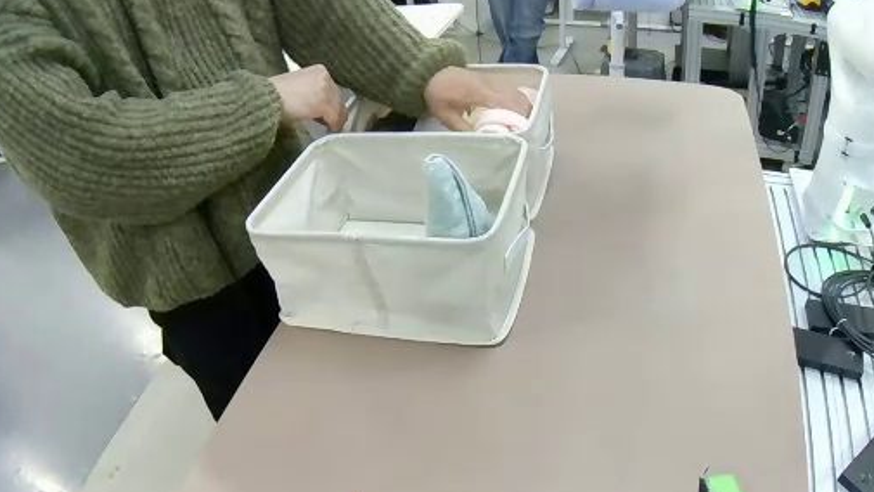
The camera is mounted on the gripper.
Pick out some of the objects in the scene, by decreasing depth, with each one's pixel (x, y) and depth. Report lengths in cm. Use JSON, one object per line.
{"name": "white fabric storage bin", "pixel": [539, 134], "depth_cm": 80.0}
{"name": "white fabric storage bin", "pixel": [343, 245], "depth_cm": 61.7}
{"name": "light blue folded cloth", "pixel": [454, 208], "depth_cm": 58.9}

